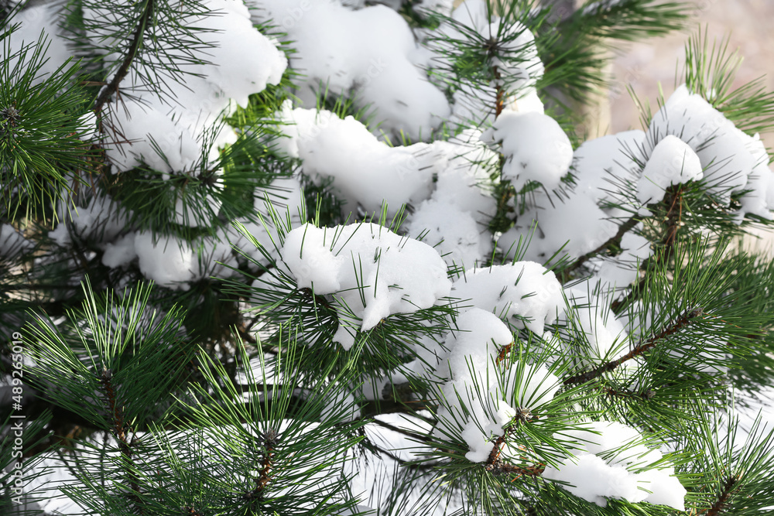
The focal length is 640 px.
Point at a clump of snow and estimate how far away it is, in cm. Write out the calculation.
Pixel: (365, 273)
Opposite edges: (280, 253), (449, 290)
Apparent size = sqrt((449 - 280)^2 + (290 - 253)^2) = 173 px
True size: about 15.5 cm
Distance = focal length * true size / apparent size = 640 * 15.5 / 173 = 57.3 cm
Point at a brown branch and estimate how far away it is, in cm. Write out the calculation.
Pixel: (637, 349)
Opposite edges: (566, 384), (702, 310)
Apparent size = sqrt((702 - 566)^2 + (384 - 310)^2) = 155 px
True size: about 16.5 cm
Distance = focal length * true size / apparent size = 640 * 16.5 / 155 = 68.1 cm
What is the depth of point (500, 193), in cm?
96.1
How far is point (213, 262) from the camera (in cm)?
92.9
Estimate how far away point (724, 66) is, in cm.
91.6
